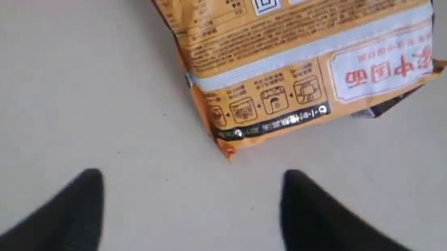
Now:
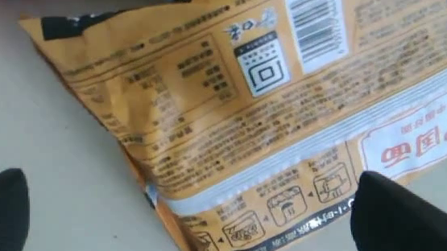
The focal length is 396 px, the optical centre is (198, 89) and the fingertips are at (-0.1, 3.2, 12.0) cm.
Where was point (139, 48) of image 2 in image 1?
out of view
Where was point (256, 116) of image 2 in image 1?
[257, 29]
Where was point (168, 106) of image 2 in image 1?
[204, 12]
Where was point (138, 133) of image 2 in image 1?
[185, 28]
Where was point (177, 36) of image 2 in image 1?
out of view
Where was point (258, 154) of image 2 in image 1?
[256, 55]
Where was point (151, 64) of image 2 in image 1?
out of view
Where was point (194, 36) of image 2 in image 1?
out of view
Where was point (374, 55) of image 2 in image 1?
out of view
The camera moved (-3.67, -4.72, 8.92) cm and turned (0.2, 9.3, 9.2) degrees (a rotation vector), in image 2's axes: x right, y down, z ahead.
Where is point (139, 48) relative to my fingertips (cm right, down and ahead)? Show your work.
In image 1: out of view, so can't triangulate
Depth by eye ≈ 11.9 cm
Right of the camera = (x - centre x) * depth / focal length = (139 - 198) * 11.9 / 396 = -1.8 cm
Down from the camera = (y - centre y) * depth / focal length = (48 - 89) * 11.9 / 396 = -1.2 cm
Offset = (right, down, depth) - fingertips = (-1.8, -1.2, 11.9) - (-0.1, 3.2, 12.0) = (-1.7, -4.4, -0.1) cm
Between the fingers? no
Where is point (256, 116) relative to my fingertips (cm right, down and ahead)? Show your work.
In image 1: (257, 29)
Lens distortion: small
With the camera's turn undone = (257, 29) rotated by (-0.2, -9.3, -9.2) degrees = (182, 27)
Disparity in y = 27 - 116 = -89 px
Pixels from centre = 27 - 89 = -62 px
Depth = (focal length * move down - pixels from centre * move ahead) / disparity = (396 * (-4.72) - (-62) * 8.92) / (-89) = (-1869.12 - (-553.04)) / (-89) = -1316.08 / (-89) = 14.8 cm
Right of the camera = (x - centre x) * depth / focal length = (256 - 198) * 14.8 / 396 = 2.2 cm
Down from the camera = (y - centre y) * depth / focal length = (116 - 89) * 14.8 / 396 = 1.0 cm
Offset = (right, down, depth) - fingertips = (2.2, 1.0, 14.8) - (-0.1, 3.2, 12.0) = (2.3, -2.2, 2.8) cm
Between the fingers? no
